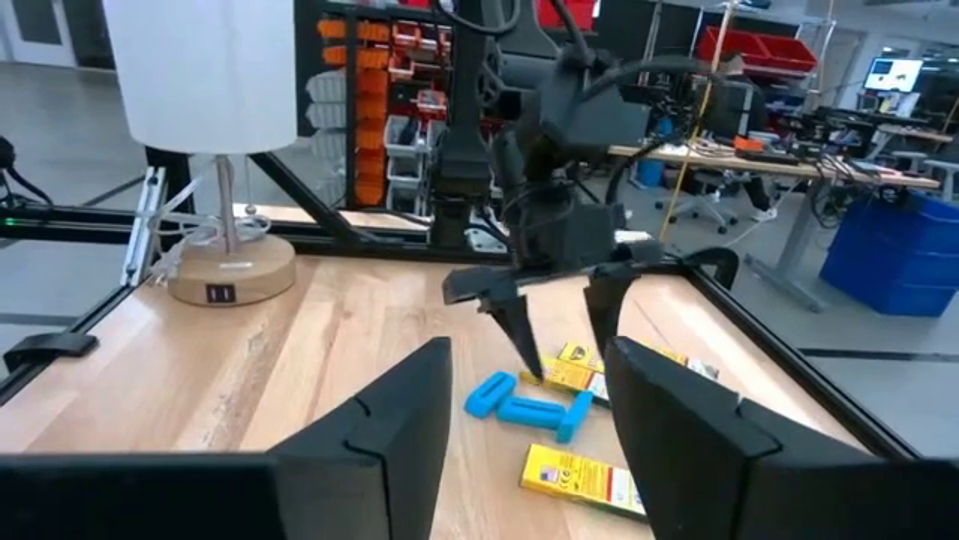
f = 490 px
### Using camera axes x right, y down, z forward, what displacement in millimetres would take the gripper's fingertips to the blue eraser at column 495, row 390?
(2, 86, 322)

